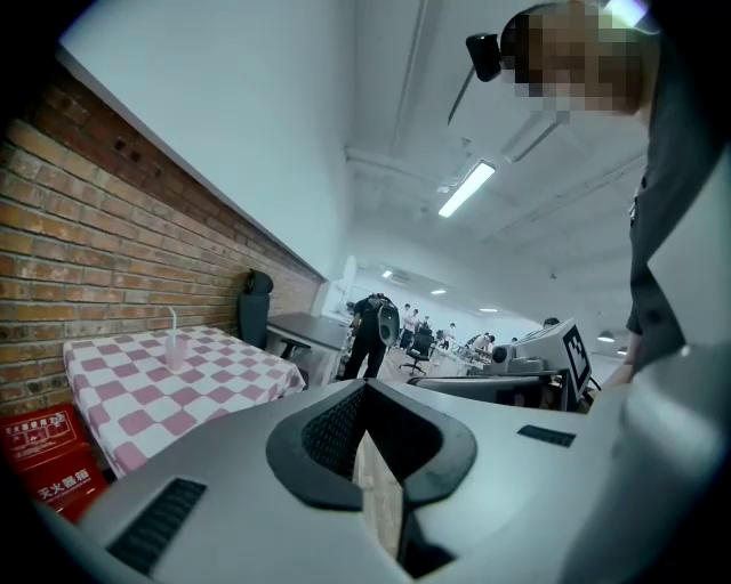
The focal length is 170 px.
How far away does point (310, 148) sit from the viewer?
40.48 inches

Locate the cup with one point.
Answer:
[175,351]

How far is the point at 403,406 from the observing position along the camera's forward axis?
7.2 cm

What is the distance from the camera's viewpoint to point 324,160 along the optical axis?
4.383 feet

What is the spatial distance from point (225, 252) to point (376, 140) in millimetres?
2026

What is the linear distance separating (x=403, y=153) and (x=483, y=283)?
3.13 m

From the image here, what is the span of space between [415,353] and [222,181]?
429.2 centimetres

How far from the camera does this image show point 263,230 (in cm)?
101.6

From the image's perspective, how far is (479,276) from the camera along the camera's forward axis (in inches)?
133.80

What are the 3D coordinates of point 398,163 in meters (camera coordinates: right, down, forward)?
(0.388, -1.540, 1.741)

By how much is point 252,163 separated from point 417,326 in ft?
15.32

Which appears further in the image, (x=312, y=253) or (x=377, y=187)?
(x=377, y=187)

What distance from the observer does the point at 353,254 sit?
11.175 ft

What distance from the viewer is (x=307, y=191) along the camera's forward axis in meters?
1.29

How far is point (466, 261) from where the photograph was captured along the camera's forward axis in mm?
3393

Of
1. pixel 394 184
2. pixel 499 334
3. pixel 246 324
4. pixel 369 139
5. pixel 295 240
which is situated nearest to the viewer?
pixel 246 324

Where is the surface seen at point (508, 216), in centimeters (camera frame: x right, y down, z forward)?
(253.2, -136.1, 236.8)

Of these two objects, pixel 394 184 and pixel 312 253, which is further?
pixel 394 184
